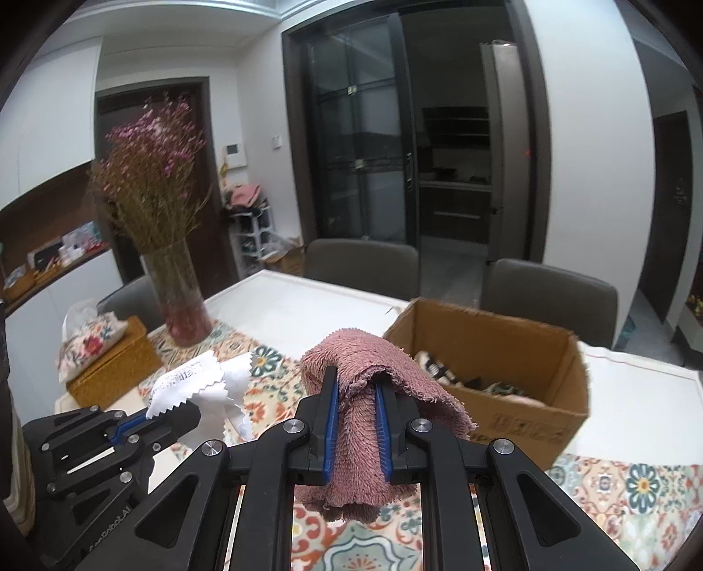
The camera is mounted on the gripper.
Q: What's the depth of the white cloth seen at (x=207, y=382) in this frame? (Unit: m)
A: Somewhere near 0.121 meters.
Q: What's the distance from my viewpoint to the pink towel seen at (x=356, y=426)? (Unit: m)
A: Estimated at 0.098 meters.
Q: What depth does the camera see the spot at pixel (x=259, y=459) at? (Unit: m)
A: 0.060 meters.
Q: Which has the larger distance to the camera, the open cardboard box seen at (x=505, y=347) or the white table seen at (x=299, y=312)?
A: The white table, by depth.
